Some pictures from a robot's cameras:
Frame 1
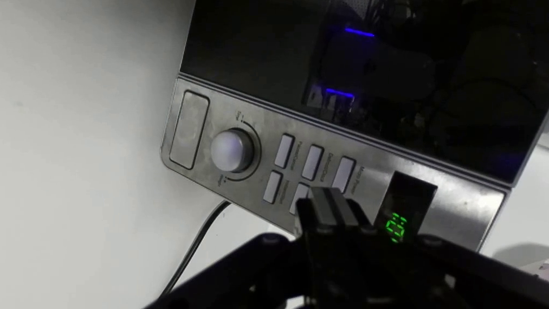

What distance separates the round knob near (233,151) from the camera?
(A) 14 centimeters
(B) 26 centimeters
B

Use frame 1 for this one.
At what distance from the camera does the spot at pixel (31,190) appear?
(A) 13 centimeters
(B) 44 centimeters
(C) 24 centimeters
C

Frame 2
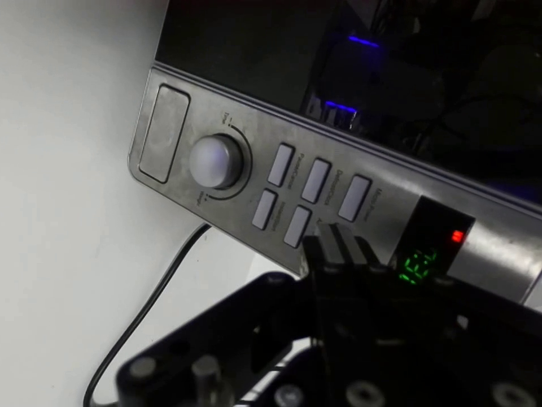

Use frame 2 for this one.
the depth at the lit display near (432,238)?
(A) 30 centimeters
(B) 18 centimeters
B

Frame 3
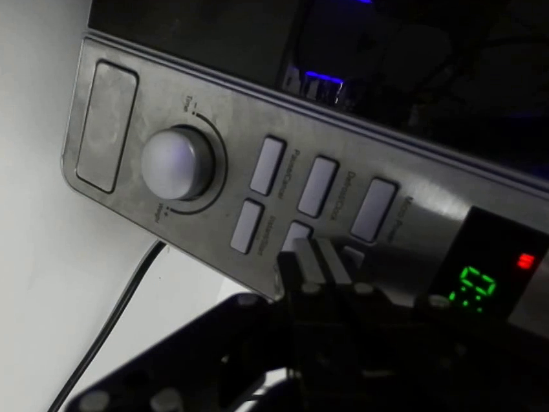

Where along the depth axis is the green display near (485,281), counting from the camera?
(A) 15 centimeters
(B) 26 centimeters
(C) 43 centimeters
A

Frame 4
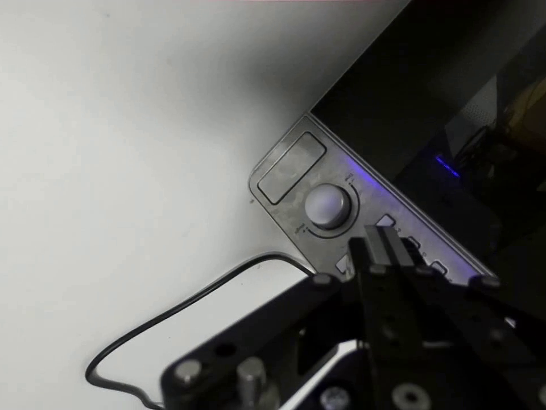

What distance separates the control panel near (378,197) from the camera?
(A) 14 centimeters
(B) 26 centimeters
B

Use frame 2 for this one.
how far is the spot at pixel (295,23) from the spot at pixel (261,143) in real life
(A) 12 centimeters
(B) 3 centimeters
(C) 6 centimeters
C

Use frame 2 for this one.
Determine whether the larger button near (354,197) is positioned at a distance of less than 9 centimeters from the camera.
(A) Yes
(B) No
B

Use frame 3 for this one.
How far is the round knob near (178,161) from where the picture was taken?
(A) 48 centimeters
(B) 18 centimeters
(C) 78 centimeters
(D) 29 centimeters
B

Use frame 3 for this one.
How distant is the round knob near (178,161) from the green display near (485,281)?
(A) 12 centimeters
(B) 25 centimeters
A

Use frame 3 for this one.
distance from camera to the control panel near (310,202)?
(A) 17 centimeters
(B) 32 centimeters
A

